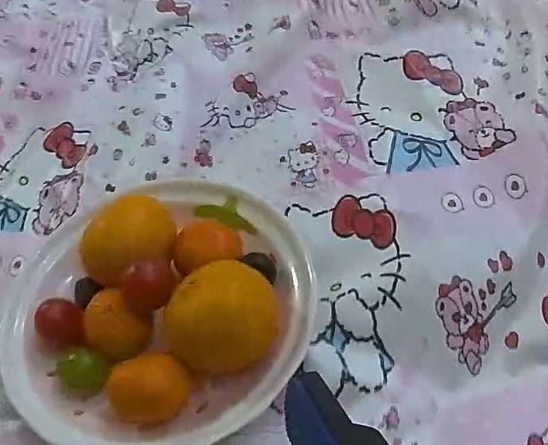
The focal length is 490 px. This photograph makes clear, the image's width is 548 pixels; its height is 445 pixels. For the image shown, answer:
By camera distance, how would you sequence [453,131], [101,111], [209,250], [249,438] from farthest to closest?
[101,111]
[453,131]
[209,250]
[249,438]

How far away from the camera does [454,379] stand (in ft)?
0.81

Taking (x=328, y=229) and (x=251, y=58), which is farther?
(x=251, y=58)

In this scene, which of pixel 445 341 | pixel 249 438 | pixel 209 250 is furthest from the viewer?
pixel 209 250

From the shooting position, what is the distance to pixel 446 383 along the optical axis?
0.805 ft

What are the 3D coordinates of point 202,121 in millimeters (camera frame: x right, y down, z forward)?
(-56, -81, 389)

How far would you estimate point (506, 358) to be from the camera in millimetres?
247

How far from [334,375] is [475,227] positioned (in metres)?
0.12

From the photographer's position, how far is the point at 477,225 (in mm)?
281

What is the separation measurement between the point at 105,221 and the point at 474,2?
0.39 m

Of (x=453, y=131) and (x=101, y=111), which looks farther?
(x=101, y=111)

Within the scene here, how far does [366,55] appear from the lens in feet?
1.33

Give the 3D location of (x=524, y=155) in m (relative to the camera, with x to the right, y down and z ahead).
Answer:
(0.169, -0.045, 0.297)

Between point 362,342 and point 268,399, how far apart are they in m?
0.06

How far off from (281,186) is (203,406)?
157 mm

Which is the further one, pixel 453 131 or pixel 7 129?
pixel 7 129

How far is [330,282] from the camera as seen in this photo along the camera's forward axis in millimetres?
285

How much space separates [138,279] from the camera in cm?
25.8

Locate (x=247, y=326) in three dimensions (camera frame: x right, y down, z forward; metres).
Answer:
(-0.012, 0.051, 0.240)

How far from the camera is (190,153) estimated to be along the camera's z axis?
37.3 cm

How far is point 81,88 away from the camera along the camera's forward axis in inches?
18.13

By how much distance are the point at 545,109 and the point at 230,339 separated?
0.875 ft
